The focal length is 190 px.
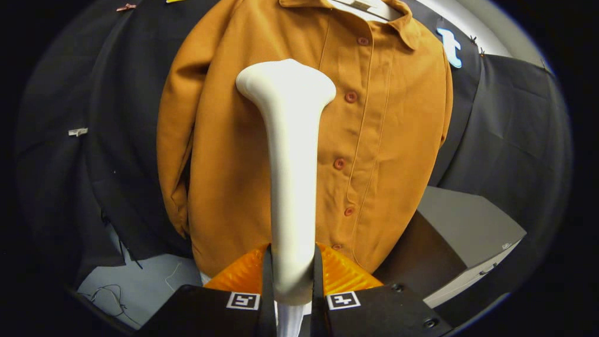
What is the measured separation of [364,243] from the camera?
0.963 ft

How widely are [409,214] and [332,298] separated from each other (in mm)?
281

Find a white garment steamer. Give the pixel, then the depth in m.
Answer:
(291, 178), 0.122 m

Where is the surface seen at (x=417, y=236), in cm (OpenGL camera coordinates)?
(20.3, -13.5, -26.8)

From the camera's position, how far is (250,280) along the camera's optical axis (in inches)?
3.45

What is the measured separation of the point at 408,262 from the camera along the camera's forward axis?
26.3 cm

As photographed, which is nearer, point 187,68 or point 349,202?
point 187,68

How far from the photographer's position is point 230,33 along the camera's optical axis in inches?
6.78

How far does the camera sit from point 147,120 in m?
0.522

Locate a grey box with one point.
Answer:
(464,225)

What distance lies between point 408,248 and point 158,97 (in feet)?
2.808

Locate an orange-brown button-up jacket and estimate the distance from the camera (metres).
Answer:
[385, 137], 0.247 metres

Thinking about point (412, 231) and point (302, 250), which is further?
point (412, 231)

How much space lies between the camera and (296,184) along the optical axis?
122 millimetres

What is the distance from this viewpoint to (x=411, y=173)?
0.883ft

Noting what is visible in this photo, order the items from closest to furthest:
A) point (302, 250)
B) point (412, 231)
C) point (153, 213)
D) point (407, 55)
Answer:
point (302, 250) → point (407, 55) → point (412, 231) → point (153, 213)

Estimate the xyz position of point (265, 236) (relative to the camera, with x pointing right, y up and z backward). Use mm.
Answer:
(-48, -113, -262)

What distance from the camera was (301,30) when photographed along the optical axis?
0.189 m

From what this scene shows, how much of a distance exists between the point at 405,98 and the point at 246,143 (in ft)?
0.772

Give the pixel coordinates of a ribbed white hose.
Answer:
(291, 329)

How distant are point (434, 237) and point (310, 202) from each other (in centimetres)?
24.9
